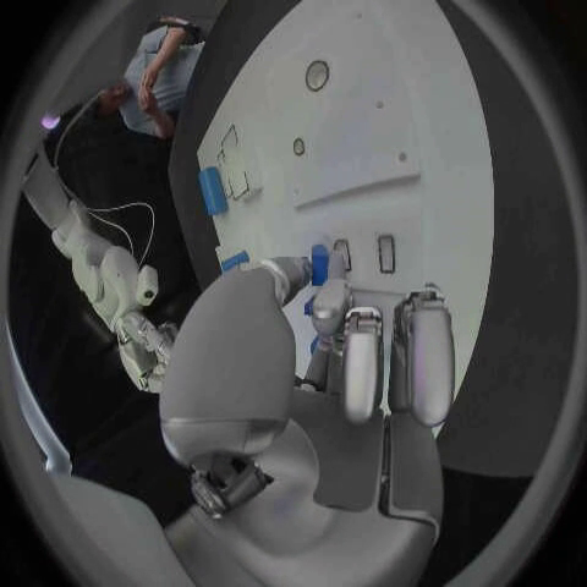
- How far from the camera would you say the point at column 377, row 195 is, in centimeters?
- 10.4 cm
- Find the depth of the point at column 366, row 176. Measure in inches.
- 3.9 in
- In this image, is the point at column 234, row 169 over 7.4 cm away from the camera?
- Yes
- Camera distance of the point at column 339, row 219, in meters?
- 0.129 m
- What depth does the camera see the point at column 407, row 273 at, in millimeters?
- 105 mm
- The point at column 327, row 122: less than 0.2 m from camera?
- Yes
